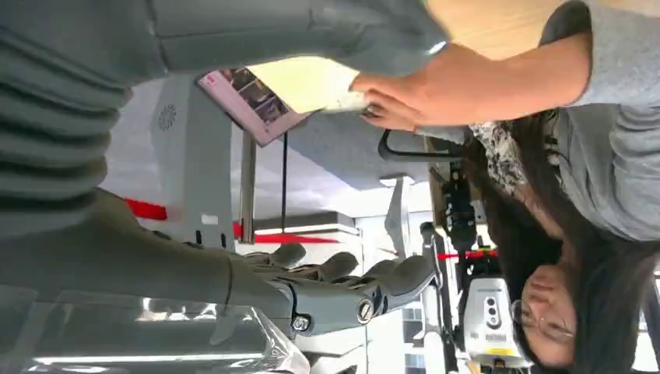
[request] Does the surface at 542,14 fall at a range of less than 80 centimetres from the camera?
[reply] Yes
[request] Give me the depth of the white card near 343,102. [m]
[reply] 0.589 metres
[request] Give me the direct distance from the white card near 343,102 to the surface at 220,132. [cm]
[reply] 68.1 centimetres
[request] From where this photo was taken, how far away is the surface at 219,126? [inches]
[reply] 44.9 inches
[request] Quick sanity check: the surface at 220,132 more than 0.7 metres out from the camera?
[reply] Yes
